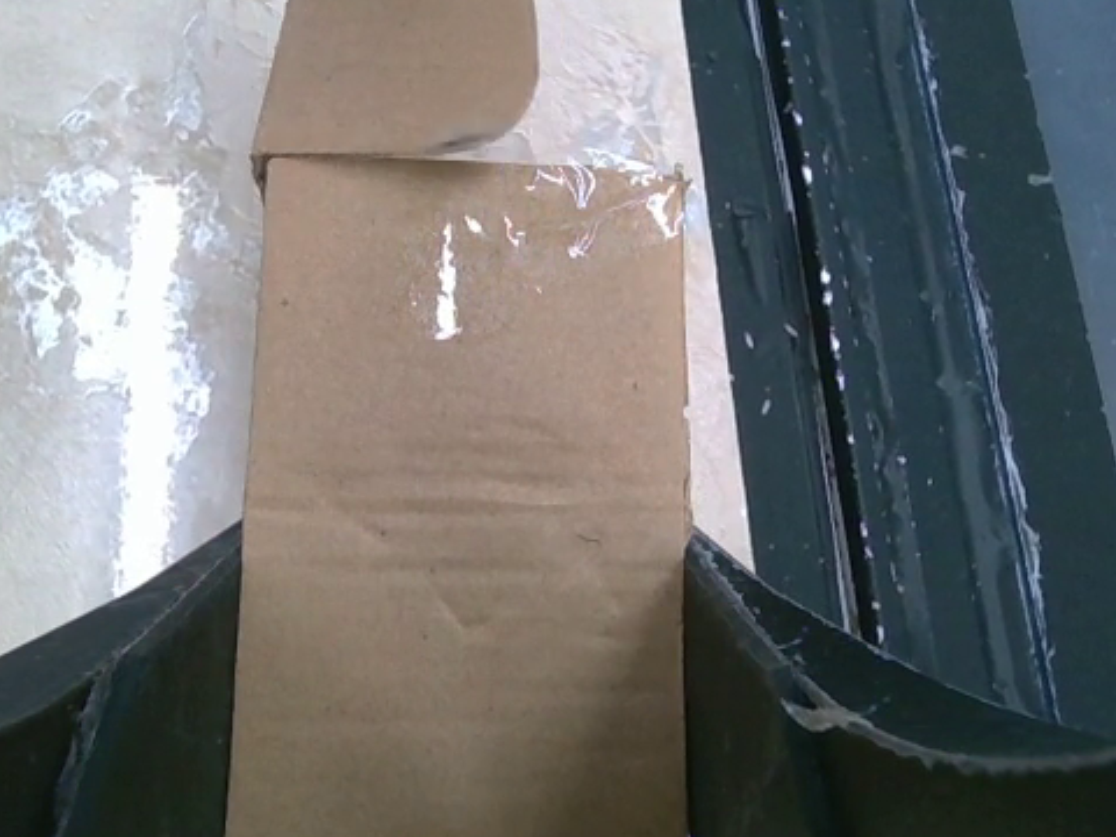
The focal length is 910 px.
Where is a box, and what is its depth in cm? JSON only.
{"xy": [461, 719], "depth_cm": 12.1}
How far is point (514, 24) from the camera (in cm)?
13.1
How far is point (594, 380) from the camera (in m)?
0.129
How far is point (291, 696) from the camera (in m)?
0.119
